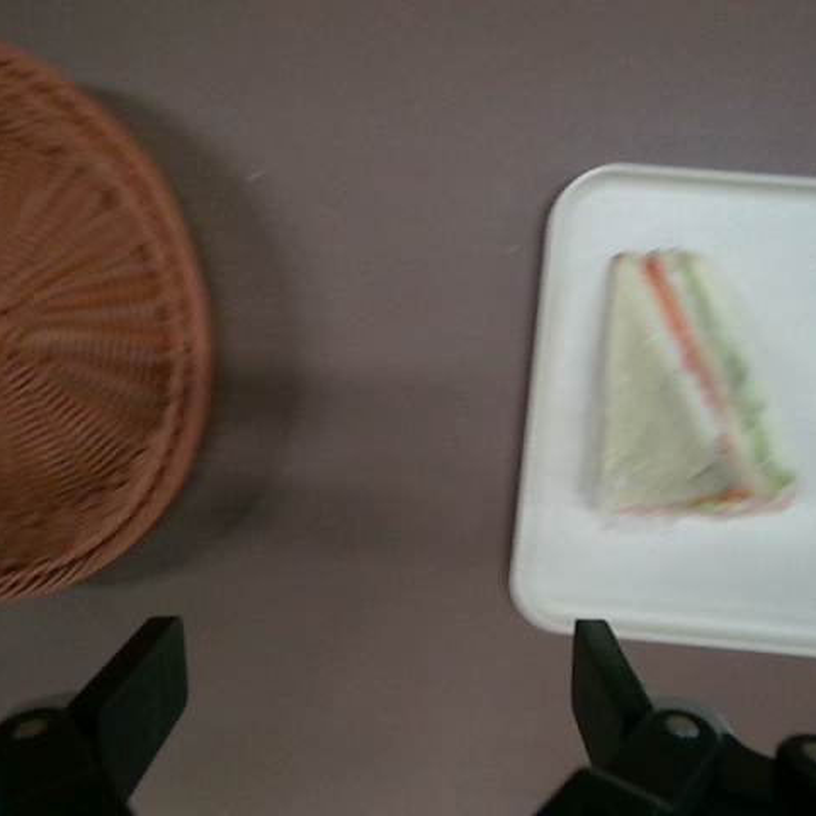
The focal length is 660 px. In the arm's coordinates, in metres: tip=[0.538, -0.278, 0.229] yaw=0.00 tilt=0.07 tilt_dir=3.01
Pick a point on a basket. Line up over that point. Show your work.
Basket: at (28, 322)
Going straight down, the gripper lands at: (436, 444)
Error right in the image ~ -0.232 m
Error up in the image ~ 0.075 m
Image right, in the arm's axes = (cos(yaw), sin(yaw)) = (cos(0.00), sin(0.00)) = (1.000, 0.000)
Image up, in the arm's axes = (-sin(yaw), cos(yaw)) = (0.000, 1.000)
Move = error right * image right + error up * image up = -0.232 * (1.000, 0.000) + 0.075 * (0.000, 1.000) = (-0.232, 0.075) m
New position = tip + move = (0.538, -0.278) + (-0.232, 0.075) = (0.306, -0.203) m
Length of the move = sqrt((-0.232)**2 + 0.075**2) = 0.244 m
Lined up before moving (within 0.02 m)? 0.244 >= 0.02, so no
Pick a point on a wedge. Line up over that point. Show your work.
Wedge: at (687, 391)
Going straight down, the gripper lands at: (436, 444)
Error right in the image ~ 0.129 m
Error up in the image ~ 0.036 m
Image right, in the arm's axes = (cos(yaw), sin(yaw)) = (cos(0.00), sin(0.00)) = (1.000, 0.000)
Image up, in the arm's axes = (-sin(yaw), cos(yaw)) = (0.000, 1.000)
Move = error right * image right + error up * image up = 0.129 * (1.000, 0.000) + 0.036 * (0.000, 1.000) = (0.129, 0.036) m
New position = tip + move = (0.538, -0.278) + (0.129, 0.036) = (0.667, -0.242) m
Length of the move = sqrt(0.129**2 + 0.036**2) = 0.134 m
Lined up before moving (within 0.02 m)? 0.134 >= 0.02, so no
